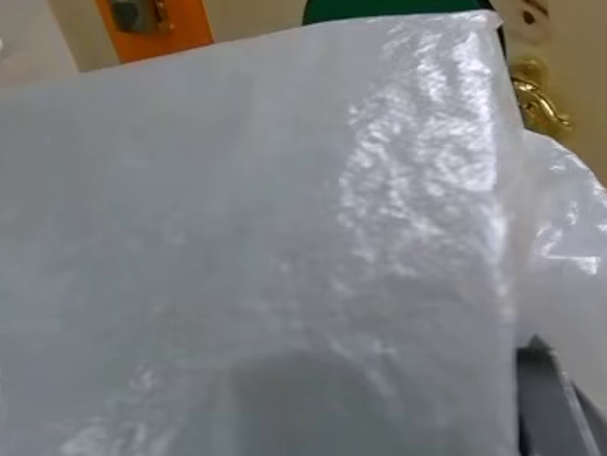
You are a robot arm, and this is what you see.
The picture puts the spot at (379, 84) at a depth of eighty-nine millimetres.
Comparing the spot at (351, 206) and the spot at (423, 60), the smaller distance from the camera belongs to the spot at (351, 206).
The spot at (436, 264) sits sixty-three millimetres from the camera.
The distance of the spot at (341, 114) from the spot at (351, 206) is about nineteen millimetres.
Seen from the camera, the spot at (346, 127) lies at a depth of eighty-two millimetres.
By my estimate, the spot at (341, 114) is eighty-five millimetres from the camera.
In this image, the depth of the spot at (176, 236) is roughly seventy-six millimetres.
